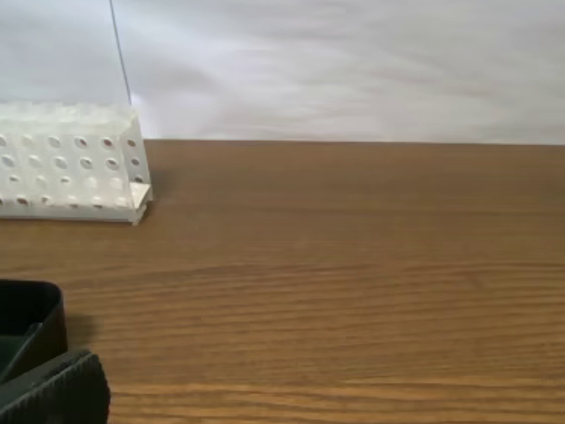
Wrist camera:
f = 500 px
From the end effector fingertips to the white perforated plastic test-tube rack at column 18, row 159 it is 44.0cm.
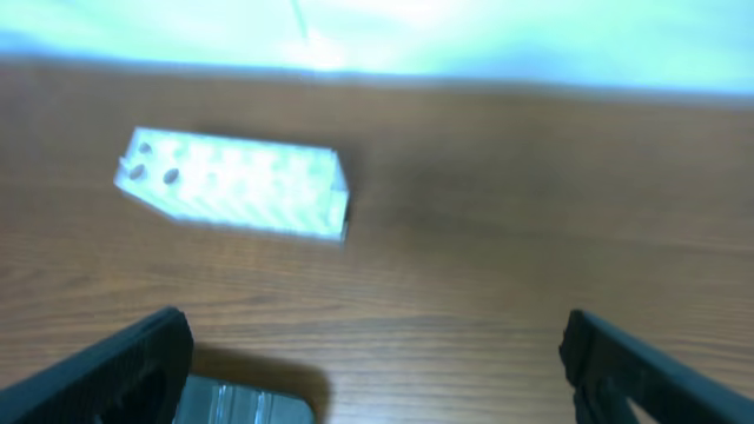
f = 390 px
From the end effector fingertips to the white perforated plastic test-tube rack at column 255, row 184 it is 24.0cm.
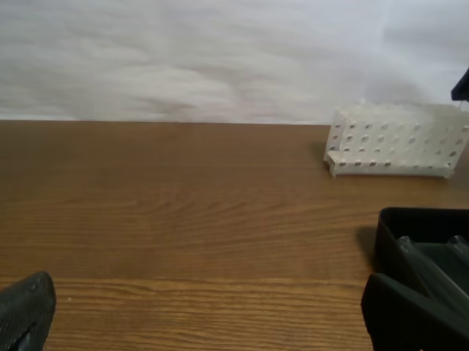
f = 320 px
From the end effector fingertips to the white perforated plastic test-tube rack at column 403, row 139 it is 44.8cm.
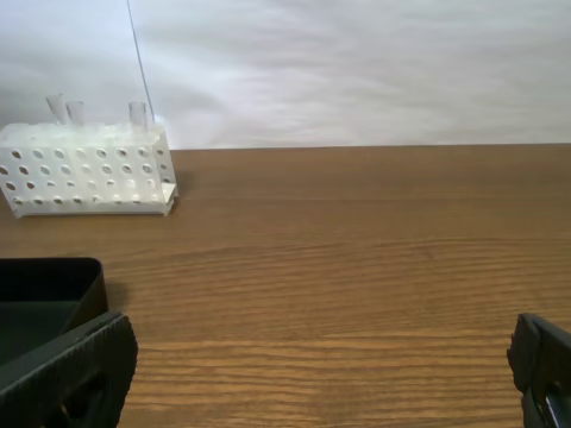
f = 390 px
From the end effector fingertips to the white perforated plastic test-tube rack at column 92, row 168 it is 42.5cm.
